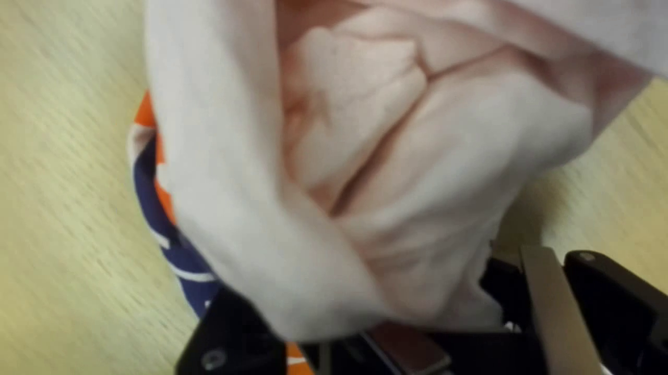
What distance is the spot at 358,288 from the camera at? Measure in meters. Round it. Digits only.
0.09
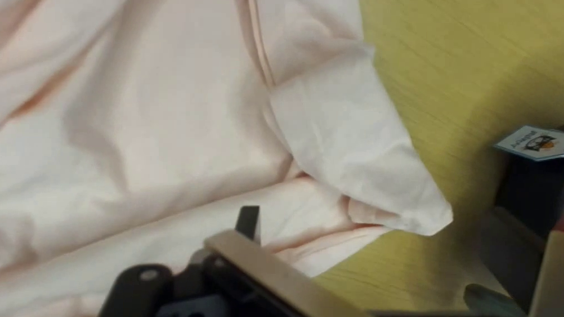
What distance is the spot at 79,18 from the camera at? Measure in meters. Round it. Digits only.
0.20
